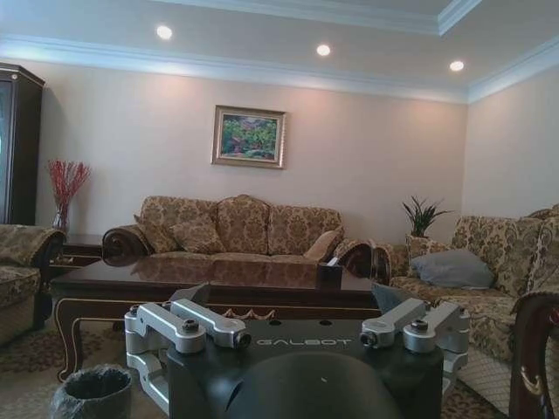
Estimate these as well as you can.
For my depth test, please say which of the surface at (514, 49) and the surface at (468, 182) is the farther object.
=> surface at (468, 182)
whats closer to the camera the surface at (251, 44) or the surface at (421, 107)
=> surface at (251, 44)
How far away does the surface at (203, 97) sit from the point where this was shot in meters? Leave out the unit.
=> 3.80
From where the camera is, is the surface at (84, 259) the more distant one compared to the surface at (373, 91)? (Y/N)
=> N
